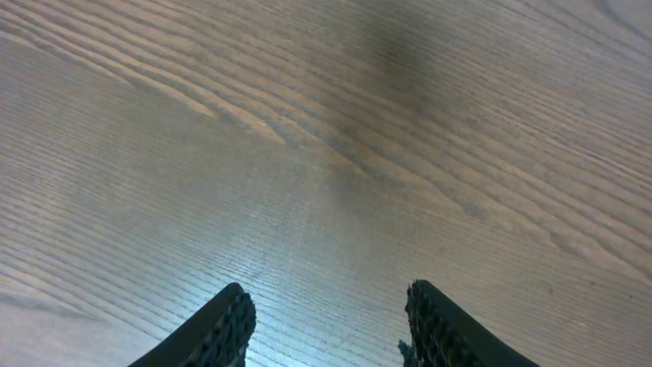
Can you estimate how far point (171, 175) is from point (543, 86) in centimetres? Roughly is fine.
From point (543, 86) to point (171, 175) it is 33 cm.
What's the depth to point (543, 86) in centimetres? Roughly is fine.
The camera sees point (543, 86) at a depth of 29 cm.
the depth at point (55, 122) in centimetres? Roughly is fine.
The distance between the camera and point (55, 122) comes out to 26 cm.
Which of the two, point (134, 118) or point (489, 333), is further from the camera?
Between point (134, 118) and point (489, 333), the object deeper in the scene is point (134, 118).
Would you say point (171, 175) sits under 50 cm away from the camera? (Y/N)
Y
